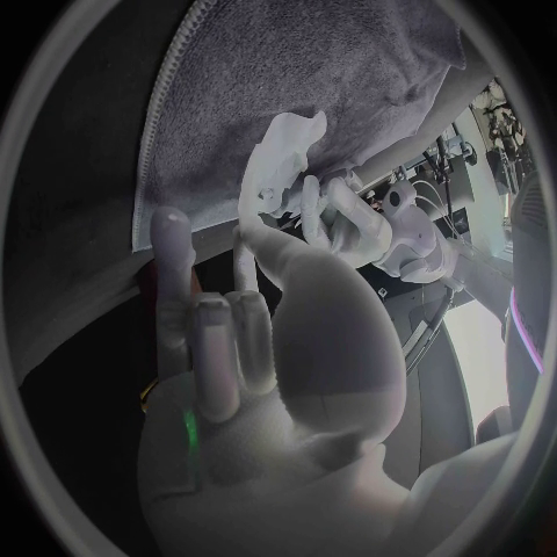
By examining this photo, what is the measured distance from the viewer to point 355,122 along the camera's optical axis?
116mm

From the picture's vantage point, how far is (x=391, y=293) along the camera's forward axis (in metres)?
2.28

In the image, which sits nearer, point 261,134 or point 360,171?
point 261,134

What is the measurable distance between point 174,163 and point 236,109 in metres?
0.04

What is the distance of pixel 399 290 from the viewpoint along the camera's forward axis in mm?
2217

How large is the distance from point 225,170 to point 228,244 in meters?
0.25

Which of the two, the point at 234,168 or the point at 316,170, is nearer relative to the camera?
the point at 234,168

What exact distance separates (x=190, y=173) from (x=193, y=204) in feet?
0.13

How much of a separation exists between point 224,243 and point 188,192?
22.1 centimetres

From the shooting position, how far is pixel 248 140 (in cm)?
9.2

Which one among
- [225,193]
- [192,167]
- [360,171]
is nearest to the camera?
[192,167]

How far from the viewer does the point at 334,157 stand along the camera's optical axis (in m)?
0.18

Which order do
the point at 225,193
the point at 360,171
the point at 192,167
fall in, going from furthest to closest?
the point at 360,171, the point at 225,193, the point at 192,167

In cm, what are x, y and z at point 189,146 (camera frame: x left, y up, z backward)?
(4.8, 5.9, -6.8)

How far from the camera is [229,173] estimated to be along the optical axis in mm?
114

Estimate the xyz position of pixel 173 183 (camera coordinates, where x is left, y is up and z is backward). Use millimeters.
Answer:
(68, 51, -84)

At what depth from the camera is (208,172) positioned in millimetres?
98

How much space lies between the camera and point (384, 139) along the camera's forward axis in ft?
0.58

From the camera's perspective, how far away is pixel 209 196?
12.7cm

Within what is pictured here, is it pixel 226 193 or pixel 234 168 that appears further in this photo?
pixel 226 193

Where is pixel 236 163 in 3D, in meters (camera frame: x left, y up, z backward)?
(0.030, 0.072, -0.107)

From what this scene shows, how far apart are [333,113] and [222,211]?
142mm

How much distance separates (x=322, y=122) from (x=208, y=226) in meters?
0.16
